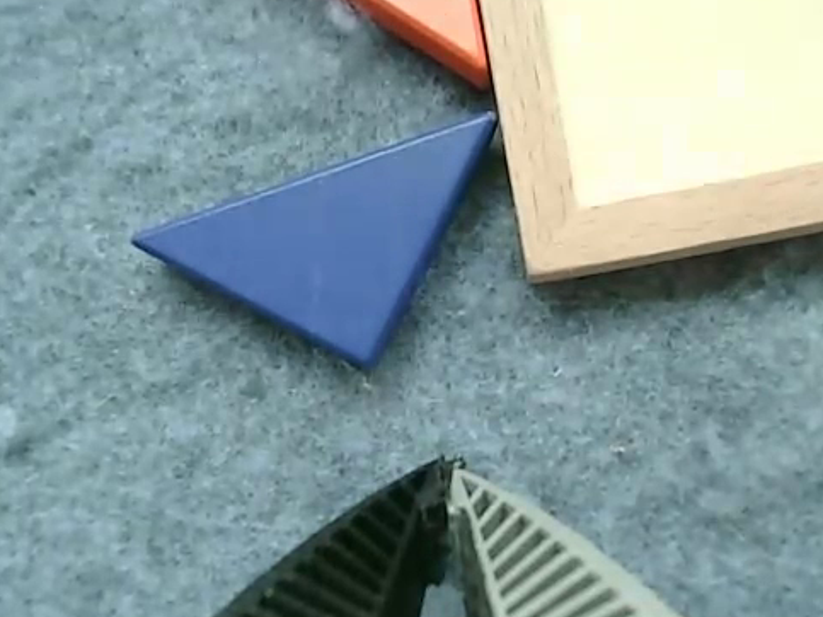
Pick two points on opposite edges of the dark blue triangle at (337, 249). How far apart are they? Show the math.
Physical size ≈ 3.3 cm
Edge pixels: (312, 174), (376, 360)
Size in pixels = sqrt((376 - 312)^2 + (360 - 174)^2) = 197 px
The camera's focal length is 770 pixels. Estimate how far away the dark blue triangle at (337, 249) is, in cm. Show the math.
Depth = focal length * physical size / size in pixels = 770 * 3.3 / 197 = 12.9 cm
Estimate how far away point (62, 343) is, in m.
0.142
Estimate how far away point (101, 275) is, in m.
0.142
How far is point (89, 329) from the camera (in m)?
0.142
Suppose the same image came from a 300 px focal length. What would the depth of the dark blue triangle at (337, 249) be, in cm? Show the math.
Depth = focal length * physical size / size in pixels = 300 * 3.3 / 197 = 5.0 cm
